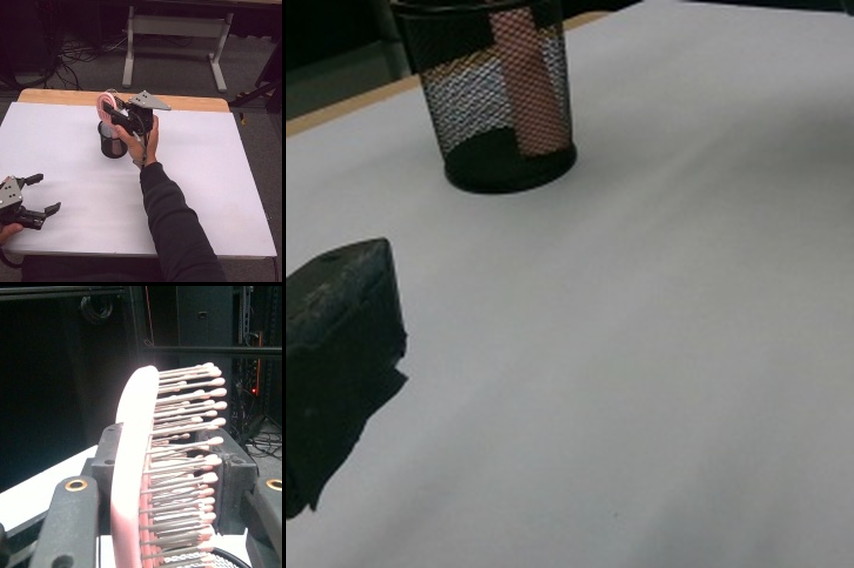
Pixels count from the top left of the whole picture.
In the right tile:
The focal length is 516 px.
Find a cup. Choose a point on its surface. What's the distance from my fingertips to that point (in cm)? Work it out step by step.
Where the fingertips would meet: at (621, 261), depth ≈ 10.8 cm
Cup: at (497, 107), depth ≈ 27.1 cm
Forward = object depth - fingertip depth = 27.1 - 10.8 = 16.3 cm
Right of the fingertips ≈ -5.8 cm
Down from the fingertips ≈ -8.9 cm
Straight-line distance = sqrt(forward^2 + right^2 + down^2) = sqrt(16.3^2 + (-5.8)^2 + (-8.9)^2) = 19.5 cm
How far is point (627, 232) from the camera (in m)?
0.259
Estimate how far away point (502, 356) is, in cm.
19.9
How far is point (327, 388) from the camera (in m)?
0.074
